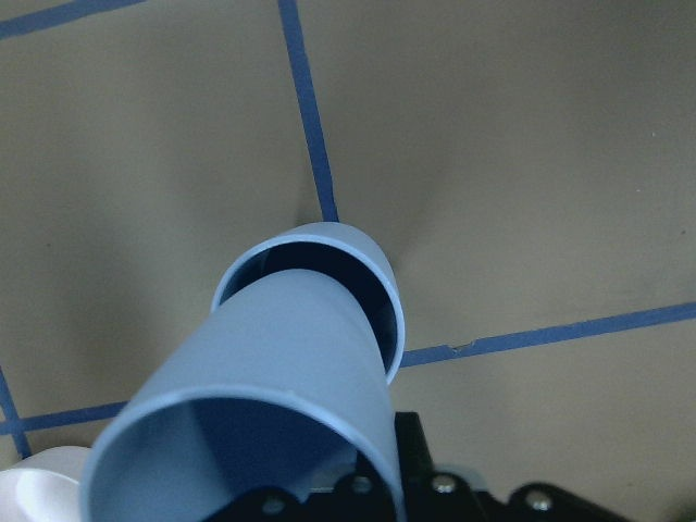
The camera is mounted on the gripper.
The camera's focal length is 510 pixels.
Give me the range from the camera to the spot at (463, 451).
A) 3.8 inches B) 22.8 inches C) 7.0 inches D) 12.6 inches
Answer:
D)
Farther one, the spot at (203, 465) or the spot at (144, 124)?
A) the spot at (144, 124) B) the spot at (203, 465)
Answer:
A)
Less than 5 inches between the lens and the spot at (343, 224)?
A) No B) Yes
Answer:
A)
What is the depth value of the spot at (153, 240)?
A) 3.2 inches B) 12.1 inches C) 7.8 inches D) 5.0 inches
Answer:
B)
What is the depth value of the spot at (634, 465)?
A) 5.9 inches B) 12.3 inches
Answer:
B)
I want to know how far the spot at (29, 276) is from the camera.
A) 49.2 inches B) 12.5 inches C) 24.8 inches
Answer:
B)
